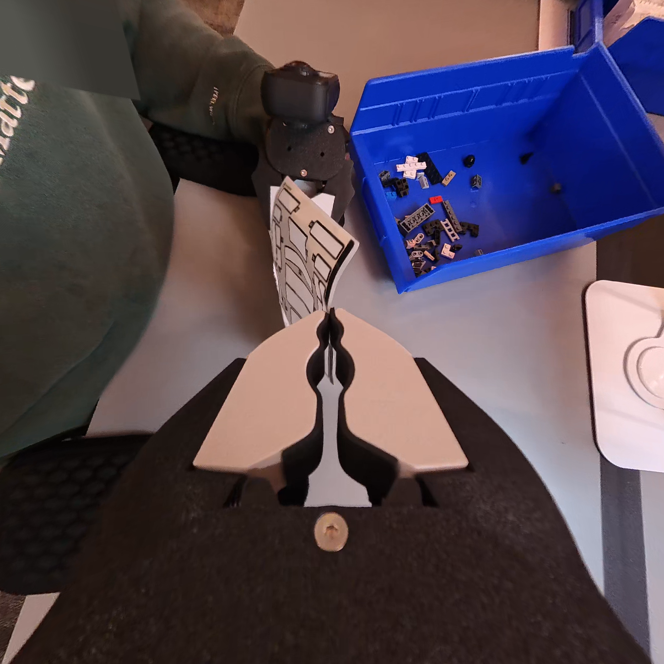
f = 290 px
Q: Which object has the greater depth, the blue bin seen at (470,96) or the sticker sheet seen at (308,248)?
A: The blue bin.
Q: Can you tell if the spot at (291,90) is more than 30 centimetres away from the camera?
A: No.
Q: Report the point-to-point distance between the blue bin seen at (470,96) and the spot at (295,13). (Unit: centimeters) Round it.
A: About 32 centimetres.
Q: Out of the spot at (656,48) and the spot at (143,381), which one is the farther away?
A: The spot at (656,48).
